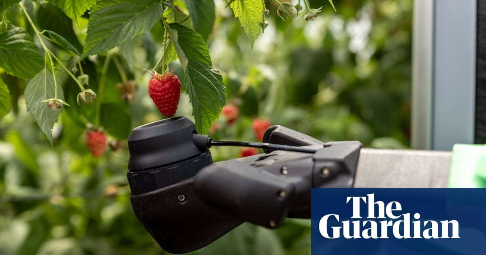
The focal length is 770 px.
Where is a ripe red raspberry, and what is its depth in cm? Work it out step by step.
Pixel: (165, 92)
Endpoints: (160, 74), (170, 116)
Apparent size = √((170 − 160)² + (116 − 74)²) = 43 px
Real size ≈ 2.6 cm
Depth = focal length × real size ÷ apparent size = 770 × 2.6 ÷ 43 = 46.6 cm
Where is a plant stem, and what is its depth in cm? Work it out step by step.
Pixel: (43, 46)
Endpoints: (19, 4), (56, 98)
Apparent size = √((56 − 19)² + (98 − 4)²) = 101 px
Real size ≈ 6.3 cm
Depth = focal length × real size ÷ apparent size = 770 × 6.3 ÷ 101 = 48.0 cm
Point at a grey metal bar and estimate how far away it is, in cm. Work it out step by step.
Pixel: (403, 168)
Endpoints: (357, 169), (448, 168)
Apparent size = √((448 − 357)² + (169 − 168)²) = 91 px
Real size ≈ 5.0 cm
Depth = focal length × real size ÷ apparent size = 770 × 5.0 ÷ 91 = 42.3 cm
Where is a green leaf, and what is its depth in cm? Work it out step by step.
Pixel: (198, 75)
Endpoints: (182, 25), (212, 124)
Apparent size = √((212 − 182)² + (124 − 25)²) = 103 px
Real size ≈ 6.1 cm
Depth = focal length × real size ÷ apparent size = 770 × 6.1 ÷ 103 = 45.6 cm
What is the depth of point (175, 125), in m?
0.432
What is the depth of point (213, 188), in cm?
39.9
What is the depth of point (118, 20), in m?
0.433
